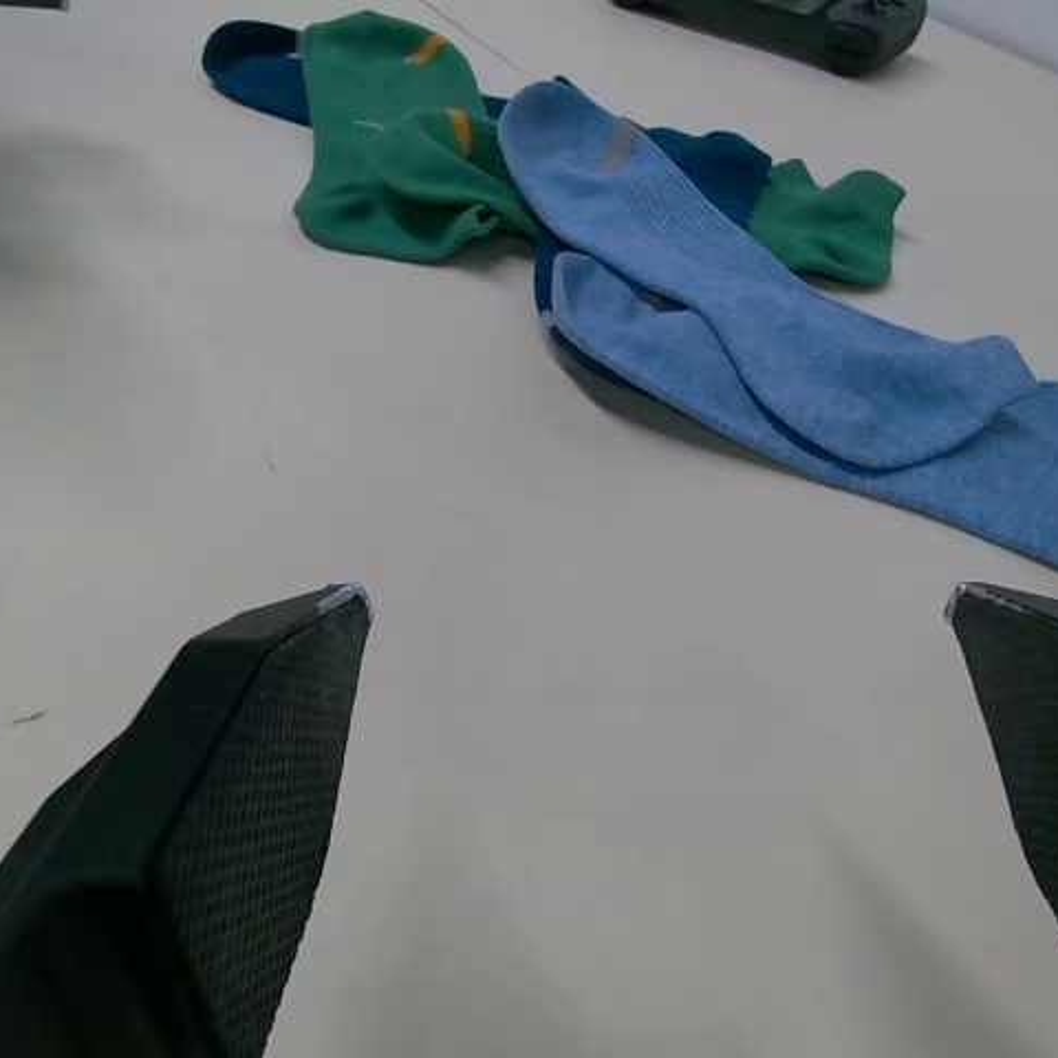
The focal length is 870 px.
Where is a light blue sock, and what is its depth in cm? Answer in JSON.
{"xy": [882, 395], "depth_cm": 27.5}
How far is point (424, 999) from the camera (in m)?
0.127
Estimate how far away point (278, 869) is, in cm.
7.3
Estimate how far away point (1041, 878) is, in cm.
8.4
